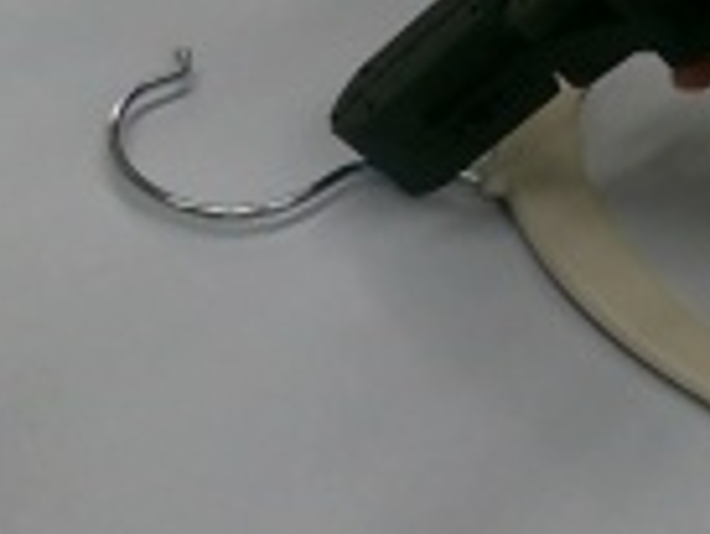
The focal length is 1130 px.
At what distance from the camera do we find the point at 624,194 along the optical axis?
0.809 feet

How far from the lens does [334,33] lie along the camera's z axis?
277 mm

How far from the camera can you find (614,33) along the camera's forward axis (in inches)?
7.86

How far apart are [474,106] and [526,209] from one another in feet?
0.088

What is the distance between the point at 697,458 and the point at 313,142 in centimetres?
10.4

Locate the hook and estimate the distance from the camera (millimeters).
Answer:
(132, 173), 226 millimeters

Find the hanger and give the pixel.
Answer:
[707, 355]

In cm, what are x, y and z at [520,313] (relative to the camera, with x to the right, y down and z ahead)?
(3.2, 0.9, 21.6)

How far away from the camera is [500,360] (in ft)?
0.680

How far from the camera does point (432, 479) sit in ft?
0.607

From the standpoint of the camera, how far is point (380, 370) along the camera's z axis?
20.1cm

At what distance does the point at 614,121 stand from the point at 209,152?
0.311 feet

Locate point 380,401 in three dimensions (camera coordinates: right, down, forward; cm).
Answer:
(0.5, 2.4, 19.6)

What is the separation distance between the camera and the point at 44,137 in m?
0.235

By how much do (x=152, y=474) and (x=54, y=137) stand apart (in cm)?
8.7

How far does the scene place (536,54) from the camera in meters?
0.212
